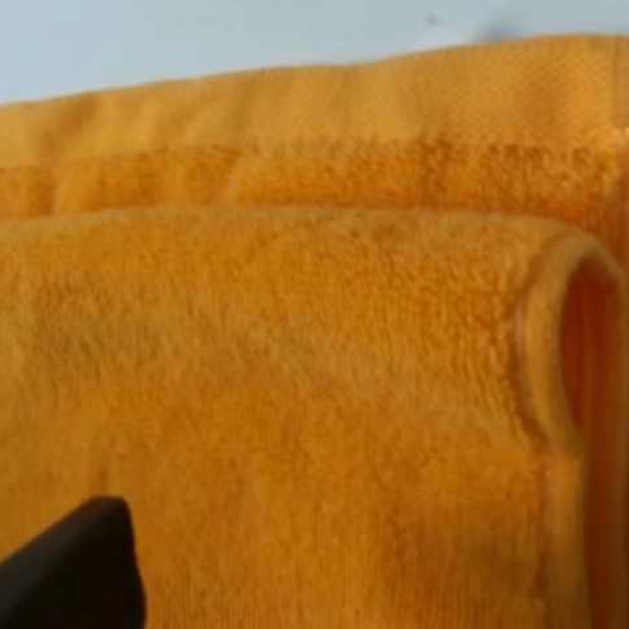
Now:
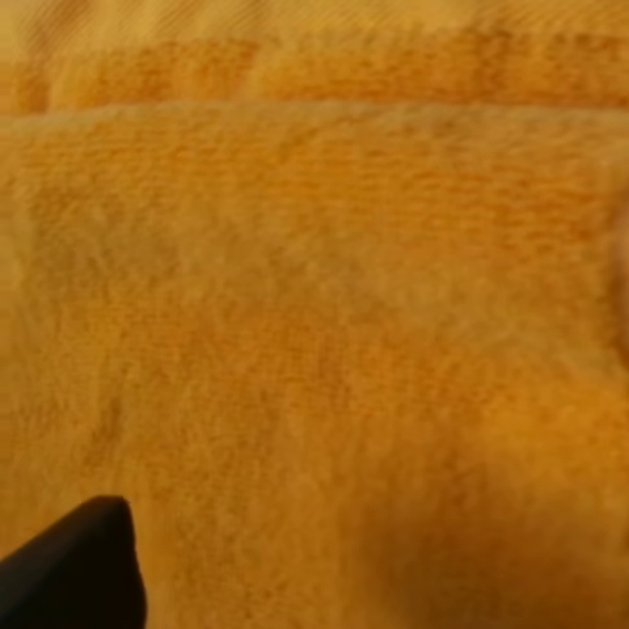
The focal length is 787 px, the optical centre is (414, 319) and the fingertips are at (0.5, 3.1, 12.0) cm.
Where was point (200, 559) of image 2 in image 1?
[175, 613]
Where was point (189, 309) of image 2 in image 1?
[169, 387]
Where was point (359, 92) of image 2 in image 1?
[323, 195]
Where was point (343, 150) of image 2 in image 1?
[298, 252]
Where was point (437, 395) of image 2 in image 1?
[381, 459]
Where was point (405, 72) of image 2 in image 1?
[362, 178]
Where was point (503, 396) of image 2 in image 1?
[436, 458]
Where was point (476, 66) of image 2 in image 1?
[421, 173]
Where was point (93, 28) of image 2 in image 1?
[96, 135]
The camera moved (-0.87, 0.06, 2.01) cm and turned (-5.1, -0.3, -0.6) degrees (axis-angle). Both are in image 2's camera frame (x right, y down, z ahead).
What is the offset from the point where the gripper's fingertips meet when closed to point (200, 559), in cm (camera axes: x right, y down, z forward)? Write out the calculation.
Same point in image 1: (175, 613)
Lens distortion: small
With the camera's turn undone = (175, 613) rotated by (5.1, 0.3, 0.6) degrees = (184, 533)
Disparity in y = 533 − 559 = -26 px
Pixels from centre = 533 − 319 = 214 px
Depth = (focal length × move down − pixels from centre × move ahead) / disparity = (787 × 0.06 − 214 × 2.01) / (-26) = (47.22 − 430.14) / (-26) = -382.92 / (-26) = 14.7 cm
Right of the camera = (x − centre x) × depth / focal length = (200 − 414) × 14.7 / 787 = -4.0 cm
Down from the camera = (y − centre y) × depth / focal length = (559 − 319) × 14.7 / 787 = 4.5 cm
Offset = (right, down, depth) − fingertips = (-4.0, 4.5, 14.7) − (0.5, 3.1, 12.0) = (-4.5, 1.4, 2.7) cm
Between the fingers? no
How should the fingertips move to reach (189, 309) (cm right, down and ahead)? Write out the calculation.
Same point in image 1: (169, 387)
Lens distortion: small
With the camera's turn undone = (169, 387) rotated by (5.1, 0.3, 0.6) degrees = (174, 314)
Disparity in x = 174 − 189 = -15 px
Pixels from centre = 174 − 414 = -240 px
Depth = (focal length × move right − pixels from centre × move ahead) / disparity = (787 × (-0.87) − (-240) × 2.01) / (-15) = (-684.69 − (-482.4)) / (-15) = -202.29 / (-15) = 13.5 cm
Right of the camera = (x − centre x) × depth / focal length = (189 − 414) × 13.5 / 787 = -3.9 cm
Down from the camera = (y − centre y) × depth / focal length = (309 − 319) × 13.5 / 787 = -0.2 cm
Offset = (right, down, depth) − fingertips = (-3.9, -0.2, 13.5) − (0.5, 3.1, 12.0) = (-4.4, -3.3, 1.5) cm
Between the fingers? no
